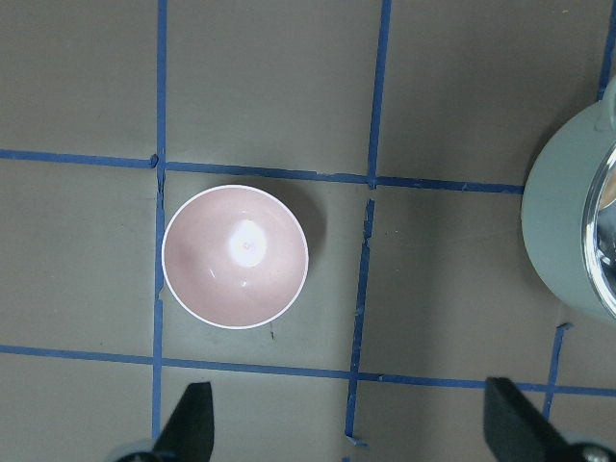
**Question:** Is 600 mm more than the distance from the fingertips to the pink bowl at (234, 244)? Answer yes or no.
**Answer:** yes

